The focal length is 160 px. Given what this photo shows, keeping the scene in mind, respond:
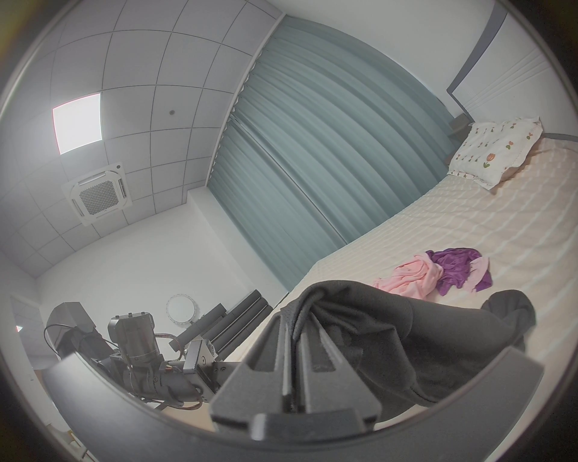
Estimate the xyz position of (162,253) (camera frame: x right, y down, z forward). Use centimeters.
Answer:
(-229.7, 39.4, 234.0)

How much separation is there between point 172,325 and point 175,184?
2442 mm

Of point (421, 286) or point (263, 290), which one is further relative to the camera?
point (263, 290)

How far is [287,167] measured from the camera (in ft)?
6.224

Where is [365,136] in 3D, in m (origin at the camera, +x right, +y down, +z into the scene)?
(0.741, -0.917, 1.272)

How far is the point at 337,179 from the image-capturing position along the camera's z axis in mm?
1614

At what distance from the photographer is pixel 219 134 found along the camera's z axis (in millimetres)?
2264

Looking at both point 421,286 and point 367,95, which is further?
point 367,95

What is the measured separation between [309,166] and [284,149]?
409 millimetres

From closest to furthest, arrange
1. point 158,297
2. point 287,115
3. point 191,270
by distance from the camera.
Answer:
1. point 287,115
2. point 158,297
3. point 191,270

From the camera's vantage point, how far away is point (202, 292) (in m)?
2.410

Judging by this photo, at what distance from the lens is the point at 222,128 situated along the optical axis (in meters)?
2.192

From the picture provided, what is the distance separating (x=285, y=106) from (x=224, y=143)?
1353 millimetres

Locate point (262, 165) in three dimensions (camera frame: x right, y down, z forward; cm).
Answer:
(-37.3, -93.5, 210.4)

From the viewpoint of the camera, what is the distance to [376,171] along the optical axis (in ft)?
4.449

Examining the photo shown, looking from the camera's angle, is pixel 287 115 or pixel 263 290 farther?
pixel 263 290

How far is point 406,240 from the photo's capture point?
2.224 ft

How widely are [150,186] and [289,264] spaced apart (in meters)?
2.724

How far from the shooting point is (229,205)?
2930mm

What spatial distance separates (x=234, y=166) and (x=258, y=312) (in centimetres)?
249.5

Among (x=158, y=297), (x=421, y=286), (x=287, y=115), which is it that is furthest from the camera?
(x=158, y=297)

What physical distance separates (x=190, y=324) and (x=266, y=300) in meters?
1.367

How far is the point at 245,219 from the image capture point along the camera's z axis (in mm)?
2816
